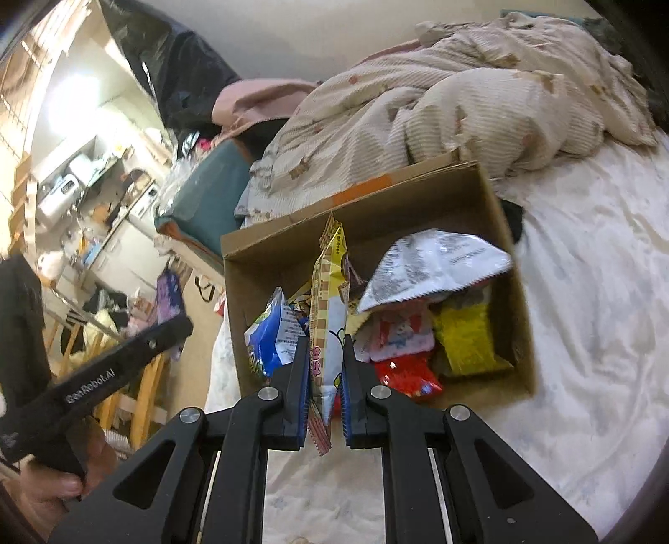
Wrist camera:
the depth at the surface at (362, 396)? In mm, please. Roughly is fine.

77 mm

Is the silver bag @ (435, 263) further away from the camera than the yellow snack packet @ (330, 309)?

Yes

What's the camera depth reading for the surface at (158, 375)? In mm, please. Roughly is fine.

1216 mm

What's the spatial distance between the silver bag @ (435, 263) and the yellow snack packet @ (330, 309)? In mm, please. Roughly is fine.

105 mm

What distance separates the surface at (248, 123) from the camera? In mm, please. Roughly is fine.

777 mm

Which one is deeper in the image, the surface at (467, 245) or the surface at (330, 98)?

The surface at (330, 98)

